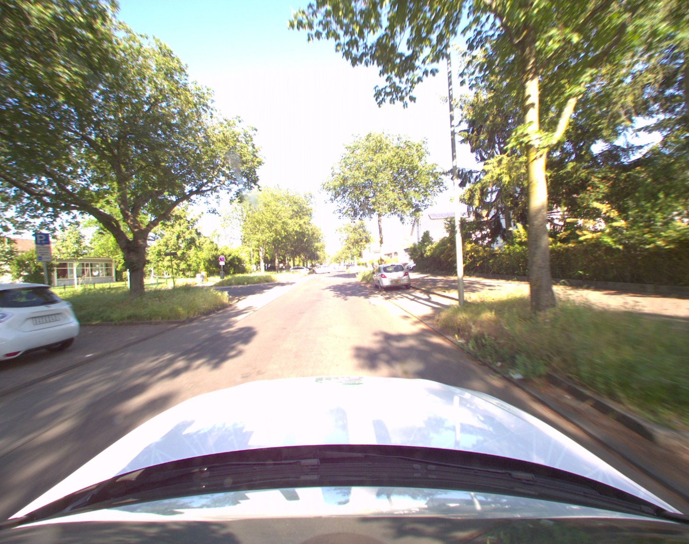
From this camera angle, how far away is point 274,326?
25.2ft

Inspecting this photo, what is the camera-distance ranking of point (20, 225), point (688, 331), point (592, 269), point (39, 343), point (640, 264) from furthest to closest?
point (20, 225) → point (592, 269) → point (640, 264) → point (39, 343) → point (688, 331)

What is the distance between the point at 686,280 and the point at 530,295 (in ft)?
21.4

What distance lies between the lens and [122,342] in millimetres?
6988

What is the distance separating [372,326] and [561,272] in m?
10.1

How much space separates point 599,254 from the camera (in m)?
11.1

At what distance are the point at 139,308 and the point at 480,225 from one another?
2028cm

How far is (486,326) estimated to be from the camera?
5408 mm

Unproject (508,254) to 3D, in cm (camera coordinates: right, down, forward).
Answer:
(890, -95, 1649)

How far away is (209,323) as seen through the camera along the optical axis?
8951 millimetres

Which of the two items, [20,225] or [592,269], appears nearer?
[592,269]

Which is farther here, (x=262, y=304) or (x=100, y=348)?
(x=262, y=304)

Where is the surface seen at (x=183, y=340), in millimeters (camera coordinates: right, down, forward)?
(-3757, 1558, 6836)

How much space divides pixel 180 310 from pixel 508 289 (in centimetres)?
1012

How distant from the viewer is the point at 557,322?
4.50 meters

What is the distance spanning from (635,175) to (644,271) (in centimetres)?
382

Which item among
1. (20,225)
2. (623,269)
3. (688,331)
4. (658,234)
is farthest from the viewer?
(20,225)

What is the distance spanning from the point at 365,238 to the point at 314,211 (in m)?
12.9

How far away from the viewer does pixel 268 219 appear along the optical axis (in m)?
28.8

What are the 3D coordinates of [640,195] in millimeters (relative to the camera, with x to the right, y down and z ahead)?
(9419, -2406, 9754)

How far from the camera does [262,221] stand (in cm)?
2898

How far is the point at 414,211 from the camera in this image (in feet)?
87.0
